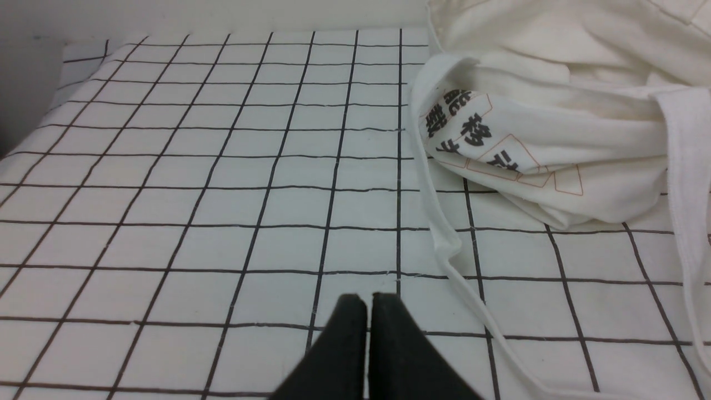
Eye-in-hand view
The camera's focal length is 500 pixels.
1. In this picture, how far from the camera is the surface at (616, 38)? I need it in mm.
approx. 362mm
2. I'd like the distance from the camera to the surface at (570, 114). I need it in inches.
approx. 10.8in
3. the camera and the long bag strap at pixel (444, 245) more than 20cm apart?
yes
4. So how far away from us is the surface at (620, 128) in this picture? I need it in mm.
approx. 264mm
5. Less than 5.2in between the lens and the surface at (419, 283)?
no
